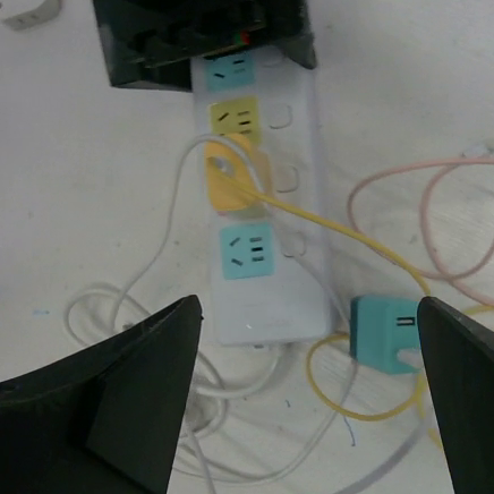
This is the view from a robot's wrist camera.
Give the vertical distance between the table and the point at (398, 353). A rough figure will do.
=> 4cm.
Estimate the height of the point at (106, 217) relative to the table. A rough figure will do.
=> 0cm.
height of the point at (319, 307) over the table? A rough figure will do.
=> 3cm.
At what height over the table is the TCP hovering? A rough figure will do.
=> 16cm.
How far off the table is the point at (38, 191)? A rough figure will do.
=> 0cm.
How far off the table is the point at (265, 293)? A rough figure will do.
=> 3cm.
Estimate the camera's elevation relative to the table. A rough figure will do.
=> 30cm.
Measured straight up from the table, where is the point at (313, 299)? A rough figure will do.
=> 3cm.
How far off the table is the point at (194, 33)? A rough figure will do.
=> 10cm.
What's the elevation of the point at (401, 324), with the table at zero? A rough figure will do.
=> 4cm.
